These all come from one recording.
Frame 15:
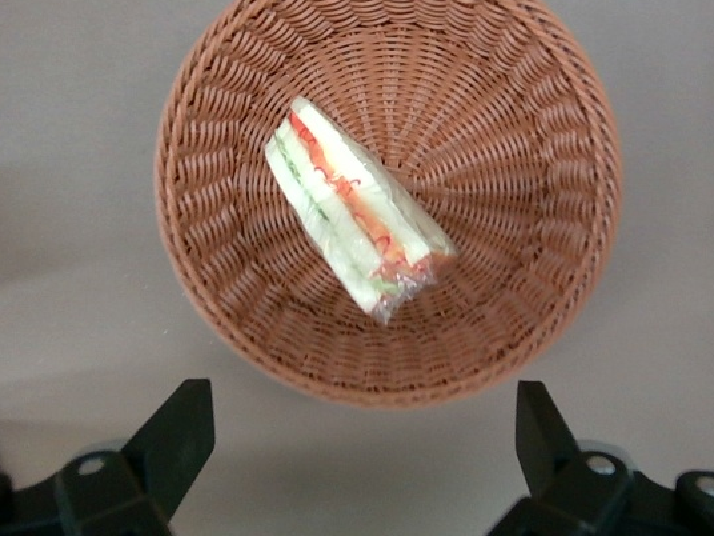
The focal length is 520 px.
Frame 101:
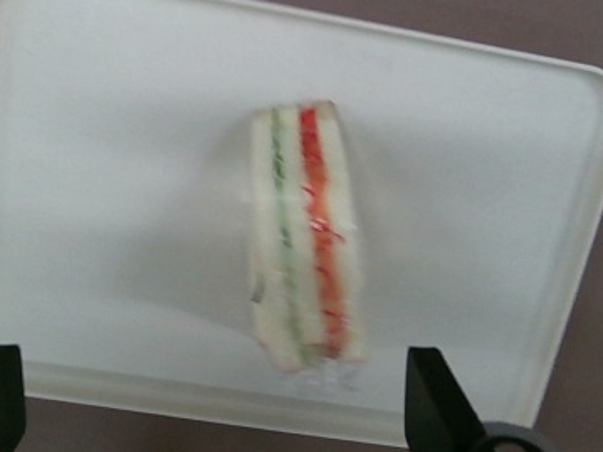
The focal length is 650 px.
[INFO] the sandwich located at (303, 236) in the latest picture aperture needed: 55mm
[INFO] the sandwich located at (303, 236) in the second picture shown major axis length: 144mm
